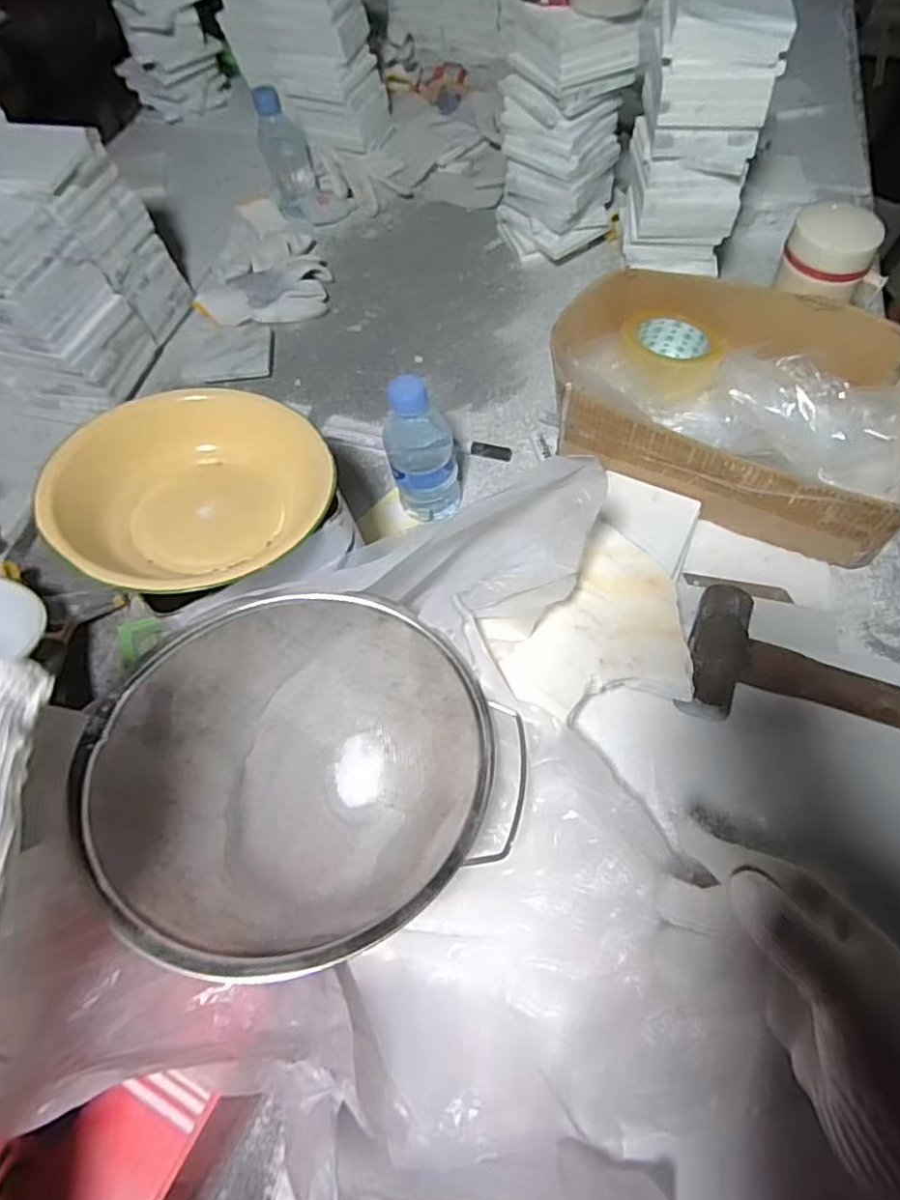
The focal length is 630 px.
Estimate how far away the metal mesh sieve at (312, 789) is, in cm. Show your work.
Opposite edges: (68, 786), (496, 786)
Real span ~ 29.4 cm
Span in the image = 496 - 68 = 428 px
Distance from the camera = focal length * real span / span in the image = 630 * 29.4 / 428 = 43.3 cm
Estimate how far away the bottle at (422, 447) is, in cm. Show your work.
Opposite edges: (400, 374), (440, 519)
Real span ~ 14.2 cm
Span in the image = sqrt((440 - 400)**2 + (519 - 374)**2) = 150 px
Distance from the camera = focal length * real span / span in the image = 630 * 14.2 / 150 = 59.6 cm
